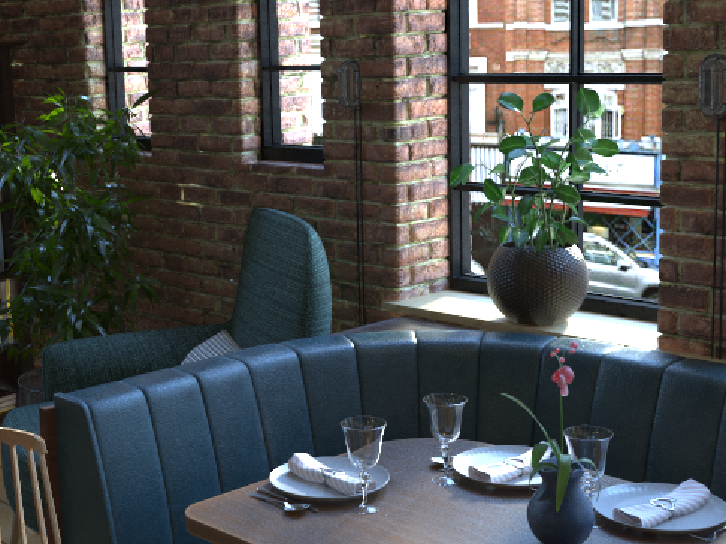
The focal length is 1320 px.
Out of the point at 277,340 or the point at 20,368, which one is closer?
the point at 277,340

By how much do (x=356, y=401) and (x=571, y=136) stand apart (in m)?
1.03

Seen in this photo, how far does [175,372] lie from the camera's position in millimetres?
3352

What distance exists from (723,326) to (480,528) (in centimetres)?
101

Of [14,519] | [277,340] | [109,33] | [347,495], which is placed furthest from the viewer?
[109,33]

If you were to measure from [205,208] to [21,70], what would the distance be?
130cm

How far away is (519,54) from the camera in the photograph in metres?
4.06

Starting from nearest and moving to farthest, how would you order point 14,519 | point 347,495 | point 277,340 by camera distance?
point 347,495 → point 277,340 → point 14,519

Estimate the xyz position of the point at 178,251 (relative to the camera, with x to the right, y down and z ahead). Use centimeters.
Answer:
(-69, -8, 490)

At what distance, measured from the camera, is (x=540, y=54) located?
13.2 ft

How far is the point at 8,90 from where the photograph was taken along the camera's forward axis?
17.3 feet

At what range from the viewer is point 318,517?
280 cm

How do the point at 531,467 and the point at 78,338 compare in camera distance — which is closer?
the point at 531,467

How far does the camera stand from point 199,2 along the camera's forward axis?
15.1ft

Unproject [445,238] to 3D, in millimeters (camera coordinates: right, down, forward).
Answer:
(261, -109, 4307)

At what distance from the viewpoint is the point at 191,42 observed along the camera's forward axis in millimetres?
4685

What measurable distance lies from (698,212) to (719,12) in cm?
49

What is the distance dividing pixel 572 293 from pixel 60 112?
1.83 metres

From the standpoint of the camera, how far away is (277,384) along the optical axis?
3.50 m

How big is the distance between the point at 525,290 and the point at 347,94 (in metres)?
0.86

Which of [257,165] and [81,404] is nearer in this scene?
[81,404]

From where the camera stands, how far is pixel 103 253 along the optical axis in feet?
14.8

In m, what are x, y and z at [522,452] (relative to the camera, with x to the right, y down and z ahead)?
(0.37, 0.42, 3.17)
